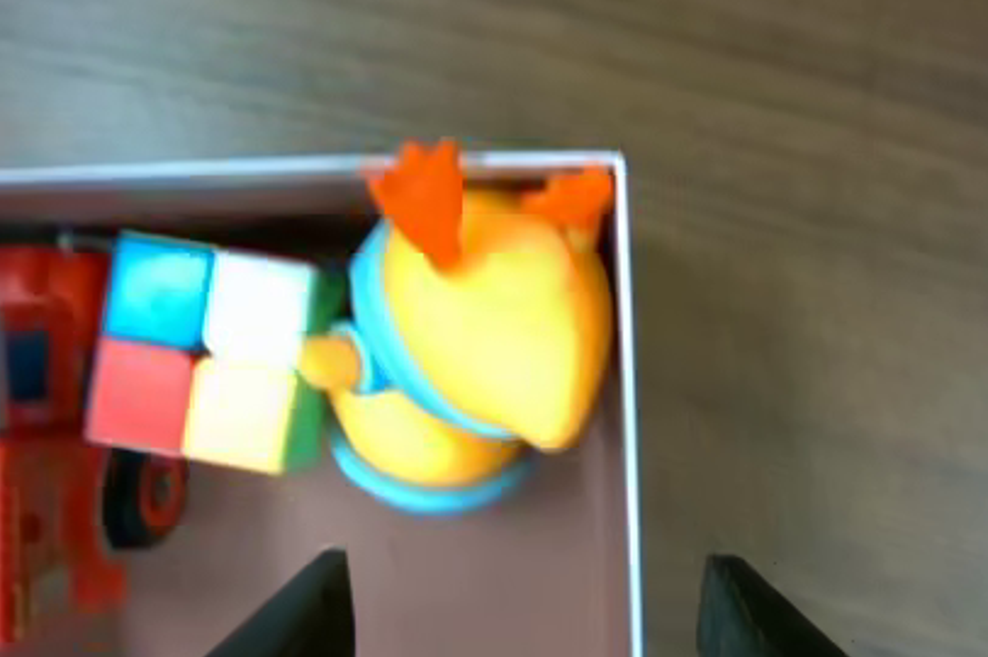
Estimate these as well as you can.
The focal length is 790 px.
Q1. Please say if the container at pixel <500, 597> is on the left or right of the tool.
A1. I'd say left.

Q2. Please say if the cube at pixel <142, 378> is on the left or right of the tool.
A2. I'd say left.

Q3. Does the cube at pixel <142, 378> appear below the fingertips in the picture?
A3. No.

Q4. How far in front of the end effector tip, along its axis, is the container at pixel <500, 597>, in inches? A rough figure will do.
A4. The container at pixel <500, 597>: 4 in.

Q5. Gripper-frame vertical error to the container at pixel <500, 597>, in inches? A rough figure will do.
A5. Go 4 in down.

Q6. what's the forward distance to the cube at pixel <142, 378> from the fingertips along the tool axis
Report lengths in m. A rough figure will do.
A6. 0.09 m ahead.

